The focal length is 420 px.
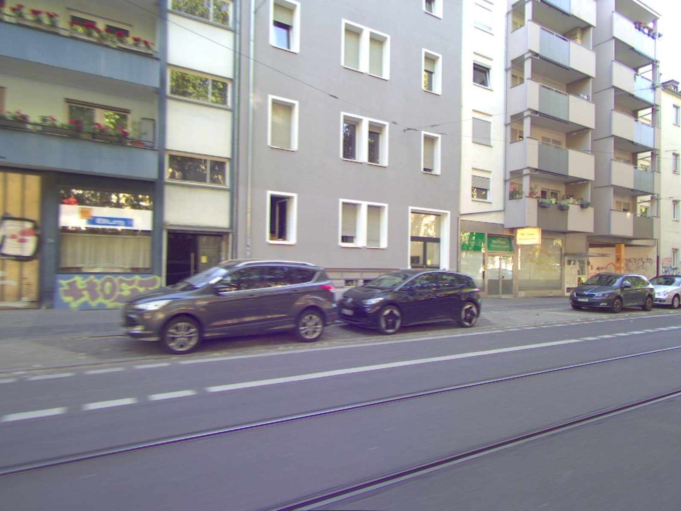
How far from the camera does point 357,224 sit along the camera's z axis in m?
17.1

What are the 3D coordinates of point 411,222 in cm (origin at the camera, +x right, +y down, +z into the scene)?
(366, -165, 2163)

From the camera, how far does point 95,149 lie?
39.4 feet

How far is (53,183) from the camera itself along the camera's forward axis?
11991 mm

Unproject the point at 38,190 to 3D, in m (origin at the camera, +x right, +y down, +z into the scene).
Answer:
(-8.53, -1.76, 11.85)

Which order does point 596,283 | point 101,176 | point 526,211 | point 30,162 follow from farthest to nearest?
1. point 526,211
2. point 596,283
3. point 101,176
4. point 30,162

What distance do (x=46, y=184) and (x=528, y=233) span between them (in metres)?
20.4

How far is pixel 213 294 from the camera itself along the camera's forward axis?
8090 mm

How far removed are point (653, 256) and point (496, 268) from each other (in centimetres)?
1674

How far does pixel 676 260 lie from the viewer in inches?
1251

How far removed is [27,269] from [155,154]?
15.6ft

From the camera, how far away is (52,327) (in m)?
8.94

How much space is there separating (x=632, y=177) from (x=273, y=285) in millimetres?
26471

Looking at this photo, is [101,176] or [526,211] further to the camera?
[526,211]

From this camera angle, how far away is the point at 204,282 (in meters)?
8.02

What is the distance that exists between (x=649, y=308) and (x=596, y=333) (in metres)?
9.21

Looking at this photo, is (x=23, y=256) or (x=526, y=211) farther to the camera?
(x=526, y=211)

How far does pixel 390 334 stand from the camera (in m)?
10.0

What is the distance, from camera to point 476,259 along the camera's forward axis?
21.0 m

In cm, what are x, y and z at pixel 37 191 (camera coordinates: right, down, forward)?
(-860, -173, 1190)

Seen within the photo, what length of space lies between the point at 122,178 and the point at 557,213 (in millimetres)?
20187

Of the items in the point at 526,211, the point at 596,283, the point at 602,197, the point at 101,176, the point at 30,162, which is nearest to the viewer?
the point at 30,162

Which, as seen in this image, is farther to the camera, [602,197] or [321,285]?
[602,197]
